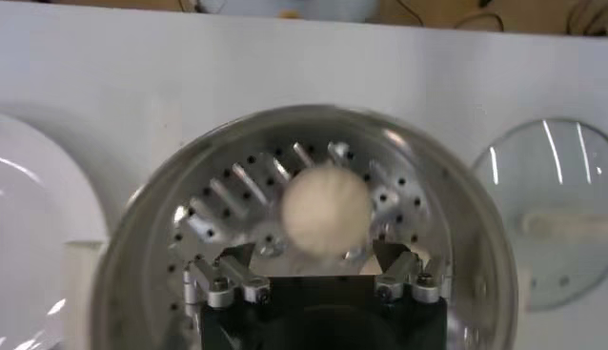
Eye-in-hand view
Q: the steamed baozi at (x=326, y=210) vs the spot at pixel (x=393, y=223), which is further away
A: The spot at pixel (x=393, y=223)
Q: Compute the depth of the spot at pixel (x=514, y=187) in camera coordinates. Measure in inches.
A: Approx. 18.1 in
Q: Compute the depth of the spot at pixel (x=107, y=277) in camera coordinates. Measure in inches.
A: Approx. 7.8 in
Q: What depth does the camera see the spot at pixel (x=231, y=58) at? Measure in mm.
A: Approx. 399 mm
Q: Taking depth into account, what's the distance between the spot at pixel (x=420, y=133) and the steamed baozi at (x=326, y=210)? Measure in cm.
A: Approx. 8.5 cm
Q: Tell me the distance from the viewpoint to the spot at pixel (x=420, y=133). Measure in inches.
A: Approx. 8.2 in
